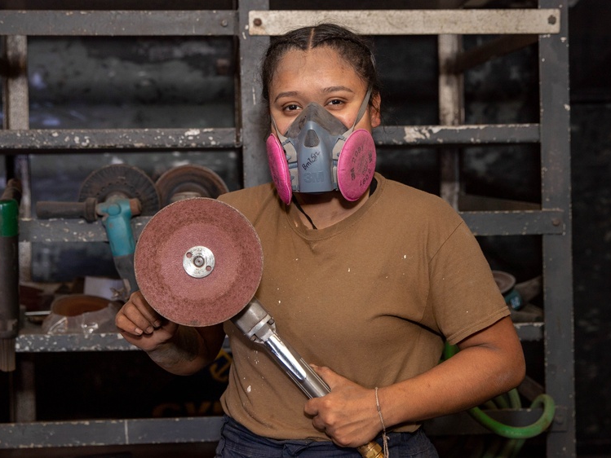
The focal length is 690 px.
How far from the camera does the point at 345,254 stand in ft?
4.59

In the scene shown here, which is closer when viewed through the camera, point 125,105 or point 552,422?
point 552,422

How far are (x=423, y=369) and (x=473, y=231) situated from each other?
2.48 feet

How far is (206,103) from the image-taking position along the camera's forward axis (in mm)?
3377

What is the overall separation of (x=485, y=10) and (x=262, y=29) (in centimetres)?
65

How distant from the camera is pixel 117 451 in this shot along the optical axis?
274 centimetres

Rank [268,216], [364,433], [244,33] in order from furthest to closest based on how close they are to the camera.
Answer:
1. [244,33]
2. [268,216]
3. [364,433]

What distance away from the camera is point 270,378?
56.4 inches

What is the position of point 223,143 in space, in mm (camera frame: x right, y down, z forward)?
(-242, -253, 2072)

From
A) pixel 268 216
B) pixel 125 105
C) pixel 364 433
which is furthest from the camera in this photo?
pixel 125 105

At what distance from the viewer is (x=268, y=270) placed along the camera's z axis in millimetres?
1464

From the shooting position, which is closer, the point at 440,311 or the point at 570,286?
the point at 440,311

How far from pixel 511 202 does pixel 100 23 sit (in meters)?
1.44

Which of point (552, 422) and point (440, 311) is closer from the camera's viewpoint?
point (440, 311)

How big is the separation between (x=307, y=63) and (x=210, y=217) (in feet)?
1.28

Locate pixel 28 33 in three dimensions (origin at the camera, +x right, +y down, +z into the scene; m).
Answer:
(-0.79, -0.56, 1.99)

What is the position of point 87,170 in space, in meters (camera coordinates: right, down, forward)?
(-1.05, -0.28, 3.37)

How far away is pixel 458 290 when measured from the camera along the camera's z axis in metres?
1.34

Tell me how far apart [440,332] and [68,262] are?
7.86 ft

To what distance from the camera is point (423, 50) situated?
10.9 ft

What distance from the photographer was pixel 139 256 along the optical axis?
1270mm

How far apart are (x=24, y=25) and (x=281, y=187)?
1030mm

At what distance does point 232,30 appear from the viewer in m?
2.06
